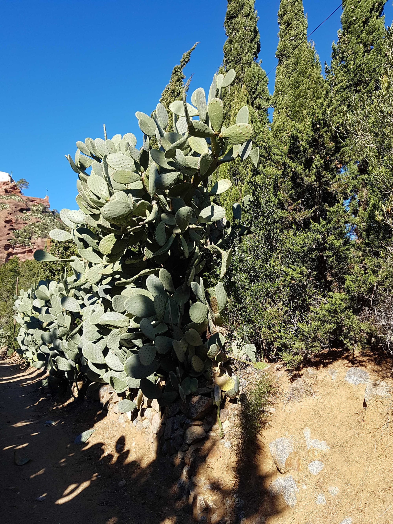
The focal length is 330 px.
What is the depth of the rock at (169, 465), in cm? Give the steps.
Edge pixels: (166, 455), (171, 475)
Actual size ≈ 19.9 cm
Apparent size = √((171 − 166)² + (475 − 455)²) = 21 px
Depth = focal length × actual size ÷ apparent size = 330 × 19.9 ÷ 21 = 312.7 cm
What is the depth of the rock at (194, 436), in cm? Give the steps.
Edge pixels: (184, 434), (206, 434)
Actual size ≈ 19.7 cm
Apparent size = 206 − 184 = 22 px
Depth = focal length × actual size ÷ apparent size = 330 × 19.7 ÷ 22 = 295.5 cm
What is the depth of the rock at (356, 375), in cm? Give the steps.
Edge pixels: (344, 377), (369, 377)
Actual size ≈ 20.9 cm
Apparent size = 369 − 344 = 25 px
Depth = focal length × actual size ÷ apparent size = 330 × 20.9 ÷ 25 = 275.9 cm
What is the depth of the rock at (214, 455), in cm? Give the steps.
Edge pixels: (220, 449), (207, 462)
Actual size ≈ 15.7 cm
Apparent size = √((220 − 207)² + (462 − 449)²) = 18 px
Depth = focal length × actual size ÷ apparent size = 330 × 15.7 ÷ 18 = 287.8 cm
